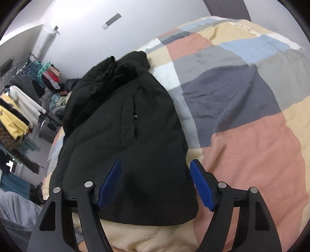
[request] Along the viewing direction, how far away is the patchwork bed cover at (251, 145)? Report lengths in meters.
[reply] About 0.118m
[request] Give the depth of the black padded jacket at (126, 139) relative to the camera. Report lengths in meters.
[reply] About 0.180m
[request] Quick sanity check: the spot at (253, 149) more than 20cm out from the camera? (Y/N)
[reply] N
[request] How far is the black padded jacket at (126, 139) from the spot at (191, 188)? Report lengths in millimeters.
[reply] About 117mm
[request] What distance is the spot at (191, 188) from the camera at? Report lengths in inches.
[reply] About 4.4in
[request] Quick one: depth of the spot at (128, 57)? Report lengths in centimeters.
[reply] About 33.6cm
